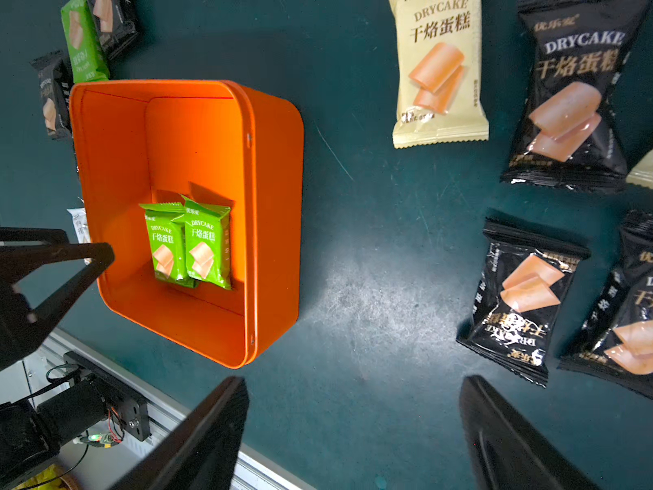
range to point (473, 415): 8.4 cm
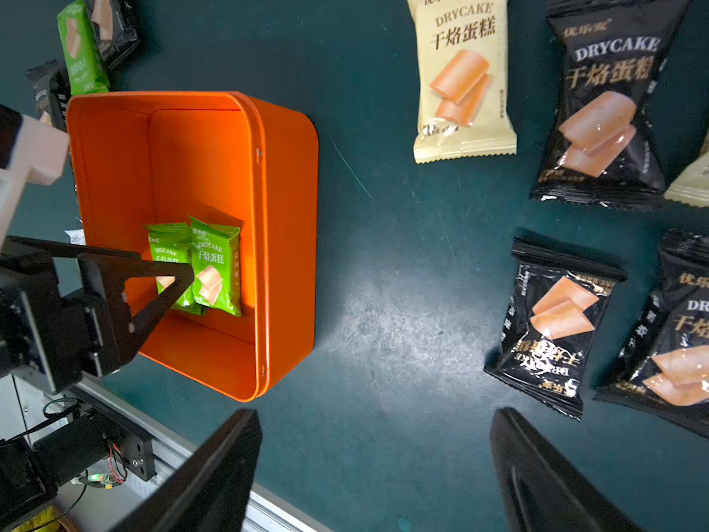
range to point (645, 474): 16.4 cm
